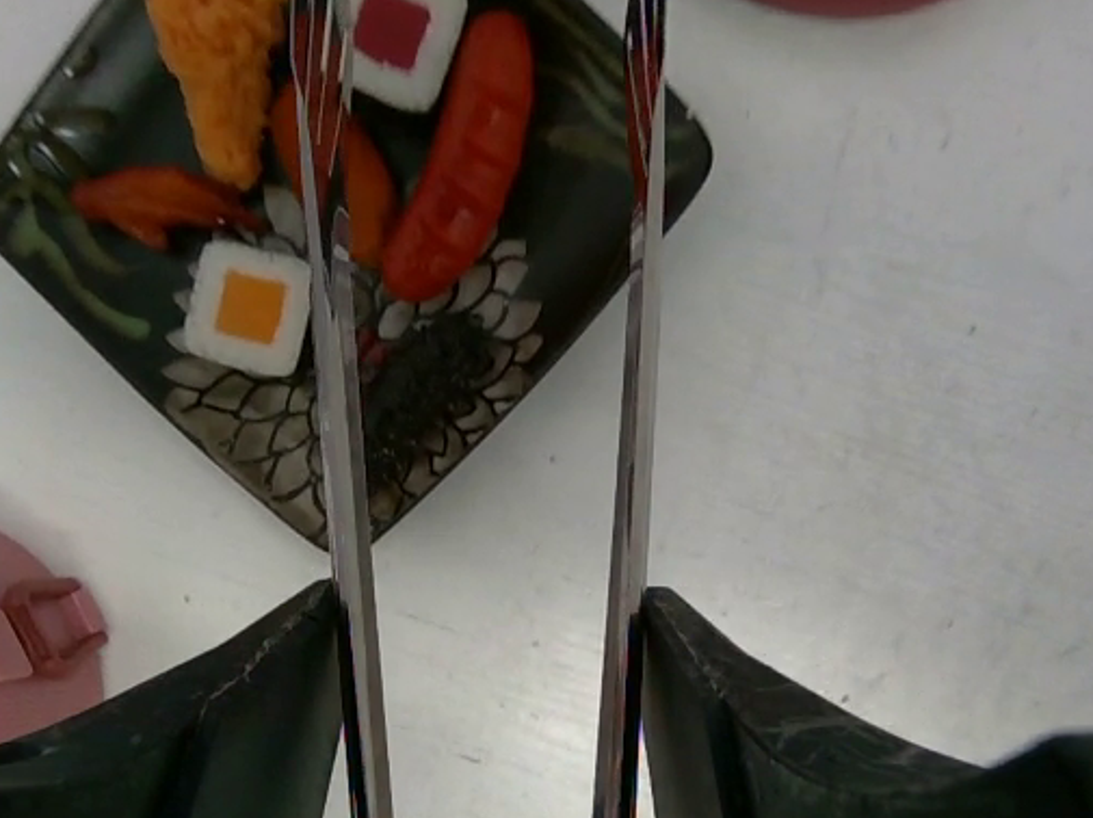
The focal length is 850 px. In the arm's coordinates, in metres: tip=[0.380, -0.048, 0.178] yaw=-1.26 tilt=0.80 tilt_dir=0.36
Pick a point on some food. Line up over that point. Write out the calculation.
Food: pixel (468, 154)
Going straight down, the gripper lands at: (539, 516)
Gap right in the picture ≈ -0.020 m
Gap up in the picture ≈ 0.120 m
Picture right, in the arm's axes = (cos(yaw), sin(yaw)) = (cos(-1.26), sin(-1.26)) = (0.306, -0.952)
Picture up, in the arm's axes = (-sin(yaw), cos(yaw)) = (0.952, 0.306)
Move = gap right × picture right + gap up × picture up = -0.020 × (0.306, -0.952) + 0.120 × (0.952, 0.306) = (0.108, 0.056) m
Goal = tip + move = (0.380, -0.048) + (0.108, 0.056) = (0.488, 0.008) m
Length of the move = √(0.108² + 0.056²) = 0.122 m
Lined up before moving (within 0.02 m)? 0.122 ≥ 0.02, so no
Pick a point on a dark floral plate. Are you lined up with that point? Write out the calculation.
Dark floral plate: pixel (412, 392)
Going straight down, the gripper lands at: (539, 516)
Gap right in the picture ≈ -0.042 m
Gap up in the picture ≈ 0.045 m
Picture right, in the arm's axes = (cos(yaw), sin(yaw)) = (cos(-1.26), sin(-1.26)) = (0.306, -0.952)
Picture up, in the arm's axes = (-sin(yaw), cos(yaw)) = (0.952, 0.306)
Move = gap right × picture right + gap up × picture up = -0.042 × (0.306, -0.952) + 0.045 × (0.952, 0.306) = (0.030, 0.054) m
Goal = tip + move = (0.380, -0.048) + (0.030, 0.054) = (0.410, 0.006) m
Length of the move = √(0.030² + 0.054²) = 0.062 m
Lined up (within 0.02 m)? 0.062 ≥ 0.02, so no
